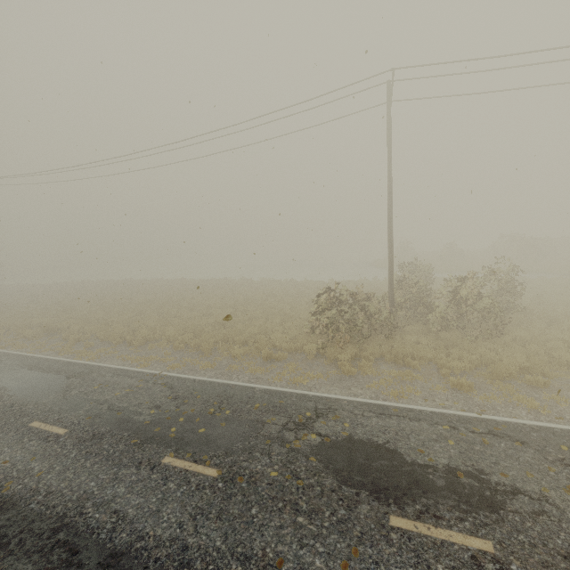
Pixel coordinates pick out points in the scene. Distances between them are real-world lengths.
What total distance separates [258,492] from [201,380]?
5416mm

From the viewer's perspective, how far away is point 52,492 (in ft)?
19.8

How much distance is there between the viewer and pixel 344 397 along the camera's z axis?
8758 millimetres

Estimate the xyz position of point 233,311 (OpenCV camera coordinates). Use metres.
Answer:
(-3.48, 1.79, 19.38)

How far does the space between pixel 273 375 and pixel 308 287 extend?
558 inches

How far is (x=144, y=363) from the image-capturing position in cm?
1238

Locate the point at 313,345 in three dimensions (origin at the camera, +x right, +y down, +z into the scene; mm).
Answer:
(1277, 2652, 12570)

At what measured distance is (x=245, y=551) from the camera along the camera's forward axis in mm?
4637

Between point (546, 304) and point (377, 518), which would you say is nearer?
point (377, 518)

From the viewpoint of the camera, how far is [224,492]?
5703 millimetres

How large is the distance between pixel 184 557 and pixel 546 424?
27.9 feet

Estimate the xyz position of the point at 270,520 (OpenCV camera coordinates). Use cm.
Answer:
(-26, 421, 509)

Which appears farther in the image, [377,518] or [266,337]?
[266,337]

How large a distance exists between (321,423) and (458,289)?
9223 mm

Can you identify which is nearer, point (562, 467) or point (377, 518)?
point (377, 518)

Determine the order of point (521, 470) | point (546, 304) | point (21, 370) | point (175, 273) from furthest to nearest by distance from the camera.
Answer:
point (175, 273), point (546, 304), point (21, 370), point (521, 470)

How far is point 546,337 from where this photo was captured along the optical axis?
11984mm

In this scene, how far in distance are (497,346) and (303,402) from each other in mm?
8490

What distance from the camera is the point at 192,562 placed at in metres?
4.55

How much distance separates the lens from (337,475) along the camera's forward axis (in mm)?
5918

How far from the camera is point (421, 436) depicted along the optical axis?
6.85m

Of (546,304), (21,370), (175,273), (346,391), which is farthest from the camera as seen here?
(175,273)
